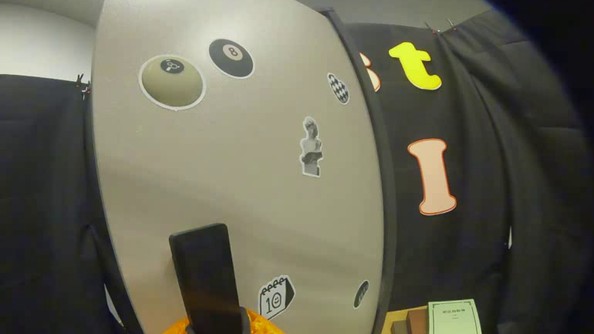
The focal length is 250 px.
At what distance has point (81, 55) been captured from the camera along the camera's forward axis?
1.35 meters

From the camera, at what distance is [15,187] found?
0.41 m

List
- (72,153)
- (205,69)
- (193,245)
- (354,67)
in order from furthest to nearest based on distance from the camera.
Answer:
(72,153) > (354,67) > (205,69) > (193,245)

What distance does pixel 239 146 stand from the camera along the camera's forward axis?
6.17 inches

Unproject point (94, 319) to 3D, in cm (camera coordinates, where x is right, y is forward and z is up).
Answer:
(-68.6, 48.4, -60.4)

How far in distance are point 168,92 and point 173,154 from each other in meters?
0.05

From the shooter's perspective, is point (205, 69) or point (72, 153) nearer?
point (205, 69)

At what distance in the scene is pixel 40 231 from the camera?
0.45 m

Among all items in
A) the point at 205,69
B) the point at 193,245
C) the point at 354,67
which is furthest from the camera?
the point at 354,67

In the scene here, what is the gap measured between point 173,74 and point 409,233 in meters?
0.91

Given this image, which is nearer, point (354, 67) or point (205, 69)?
point (205, 69)

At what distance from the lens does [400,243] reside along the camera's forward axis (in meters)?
0.82

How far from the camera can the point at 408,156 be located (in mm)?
861

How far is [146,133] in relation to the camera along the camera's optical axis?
0.12 m

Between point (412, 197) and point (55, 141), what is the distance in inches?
53.06

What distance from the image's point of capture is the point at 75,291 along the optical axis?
0.47 meters

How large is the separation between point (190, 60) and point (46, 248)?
0.87 metres

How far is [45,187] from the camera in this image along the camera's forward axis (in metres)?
0.52

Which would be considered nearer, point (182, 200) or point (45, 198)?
point (182, 200)

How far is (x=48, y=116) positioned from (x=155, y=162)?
3.313 feet

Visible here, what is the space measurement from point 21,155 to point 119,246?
3.093ft

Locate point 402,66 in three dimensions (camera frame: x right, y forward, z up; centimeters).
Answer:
(48.6, 92.5, 50.0)

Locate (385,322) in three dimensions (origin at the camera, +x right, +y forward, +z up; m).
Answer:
(0.350, 0.648, -0.552)
